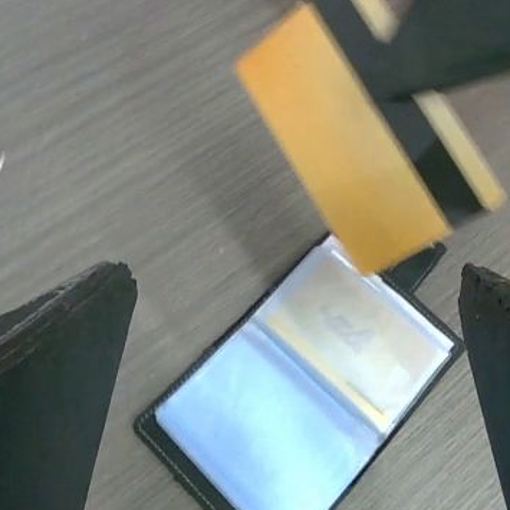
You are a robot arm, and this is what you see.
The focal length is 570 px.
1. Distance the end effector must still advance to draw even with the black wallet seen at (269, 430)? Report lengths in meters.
0.017m.
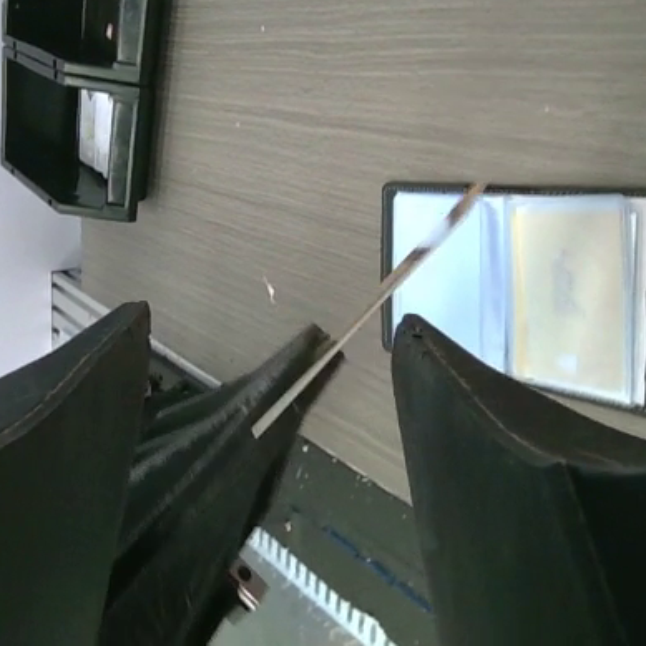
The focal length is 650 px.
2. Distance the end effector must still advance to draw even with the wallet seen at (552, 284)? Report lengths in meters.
0.106m.
